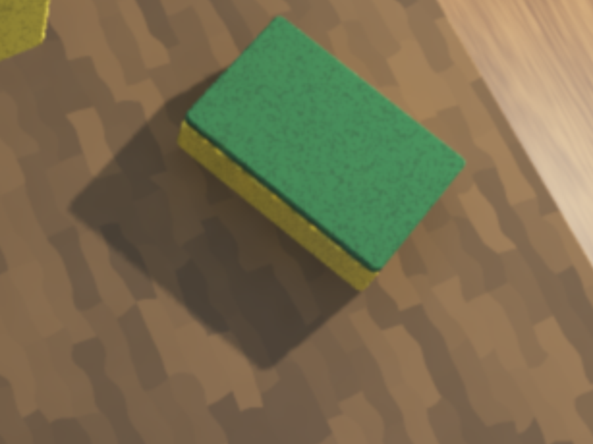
Is distance camera to the sponge at <319, 151> smaller than 100 cm? Reply YES or NO. Answer: YES.
From where this photo was taken, how far away is the spot at pixel <590, 404> in cm? Answer: 71.4
How far away from the viewer does the spot at pixel <497, 60> sit in cm? Answer: 156.2
Depth reading at the spot at pixel <377, 265> in cm? Answer: 68.2
Camera distance of the spot at pixel <348, 271> in cm? Answer: 69.8
How far does the spot at pixel <201, 64> lie from the point of view of this shot in cm? Answer: 73.3
distance camera the spot at pixel <255, 414>
I need it in cm. Answer: 67.7
